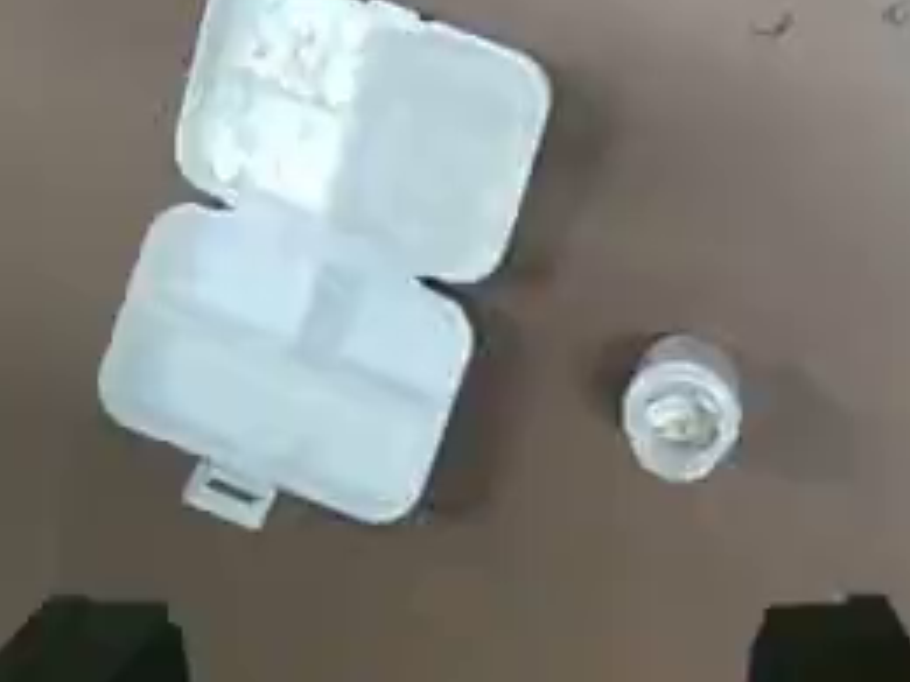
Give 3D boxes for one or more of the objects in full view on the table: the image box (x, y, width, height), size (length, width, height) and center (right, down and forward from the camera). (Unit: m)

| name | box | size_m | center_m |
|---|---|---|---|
| small white bottle | [623, 336, 119, 147] | [0.031, 0.030, 0.049] | [0.068, 0.018, 0.401] |

